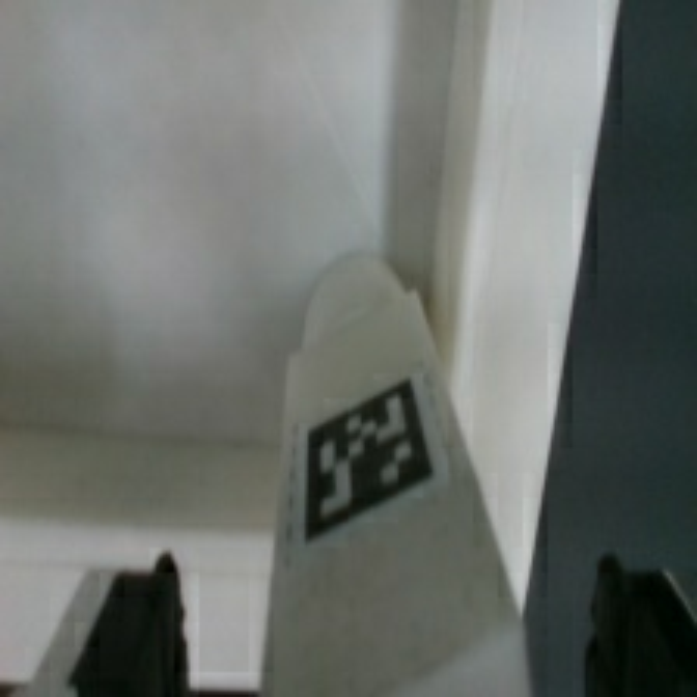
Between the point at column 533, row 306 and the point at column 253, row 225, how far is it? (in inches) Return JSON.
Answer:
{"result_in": 2.8}
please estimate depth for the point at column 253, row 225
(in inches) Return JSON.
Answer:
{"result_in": 5.2}
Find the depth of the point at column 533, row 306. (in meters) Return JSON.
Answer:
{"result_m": 0.114}
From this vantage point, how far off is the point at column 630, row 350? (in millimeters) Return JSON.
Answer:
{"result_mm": 150}
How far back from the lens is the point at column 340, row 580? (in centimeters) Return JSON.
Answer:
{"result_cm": 6.9}
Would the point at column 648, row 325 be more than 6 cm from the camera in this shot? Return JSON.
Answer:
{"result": true}
